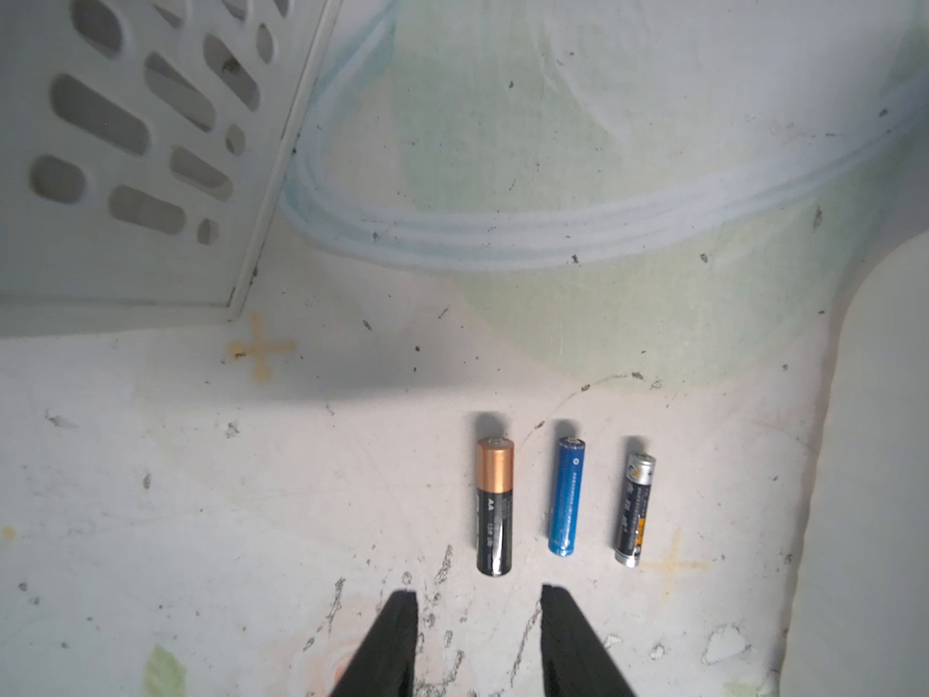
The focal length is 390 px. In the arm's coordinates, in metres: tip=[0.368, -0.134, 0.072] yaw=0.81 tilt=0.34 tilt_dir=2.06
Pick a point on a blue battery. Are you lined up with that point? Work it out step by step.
Blue battery: at (569, 446)
Going straight down, the gripper lands at: (463, 479)
Error right in the picture ≈ 0.040 m
Error up in the picture ≈ 0.013 m
Picture right, in the arm's axes = (cos(yaw), sin(yaw)) = (cos(0.81), sin(0.81)) = (0.689, 0.724)
Picture up, in the arm's axes = (-sin(yaw), cos(yaw)) = (-0.724, 0.689)
Move = error right * picture right + error up * picture up = 0.040 * (0.689, 0.724) + 0.013 * (-0.724, 0.689) = (0.018, 0.038) m
Goal = tip + move = (0.368, -0.134) + (0.018, 0.038) = (0.386, -0.096) m
Distance to move = sqrt(0.018^2 + 0.038^2) = 0.042 m
Lined up (within 0.02 m)? 0.042 >= 0.02, so no
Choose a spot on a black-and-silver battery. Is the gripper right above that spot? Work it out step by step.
Black-and-silver battery: at (639, 463)
Going straight down, the gripper lands at: (463, 479)
Error right in the picture ≈ 0.067 m
Error up in the picture ≈ 0.006 m
Picture right, in the arm's axes = (cos(yaw), sin(yaw)) = (cos(0.81), sin(0.81)) = (0.689, 0.724)
Picture up, in the arm's axes = (-sin(yaw), cos(yaw)) = (-0.724, 0.689)
Move = error right * picture right + error up * picture up = 0.067 * (0.689, 0.724) + 0.006 * (-0.724, 0.689) = (0.042, 0.053) m
Goal = tip + move = (0.368, -0.134) + (0.042, 0.053) = (0.410, -0.081) m
Distance to move = sqrt(0.042^2 + 0.053^2) = 0.068 m
Lined up (within 0.02 m)? 0.068 >= 0.02, so no
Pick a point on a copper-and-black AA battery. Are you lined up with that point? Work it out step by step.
Copper-and-black AA battery: at (496, 448)
Going straight down, the gripper lands at: (463, 479)
Error right in the picture ≈ 0.011 m
Error up in the picture ≈ 0.015 m
Picture right, in the arm's axes = (cos(yaw), sin(yaw)) = (cos(0.81), sin(0.81)) = (0.689, 0.724)
Picture up, in the arm's axes = (-sin(yaw), cos(yaw)) = (-0.724, 0.689)
Move = error right * picture right + error up * picture up = 0.011 * (0.689, 0.724) + 0.015 * (-0.724, 0.689) = (-0.003, 0.018) m
Goal = tip + move = (0.368, -0.134) + (-0.003, 0.018) = (0.365, -0.116) m
Distance to move = sqrt((-0.003)^2 + 0.018^2) = 0.018 m
Lined up (within 0.02 m)? 0.018 < 0.02, so yes
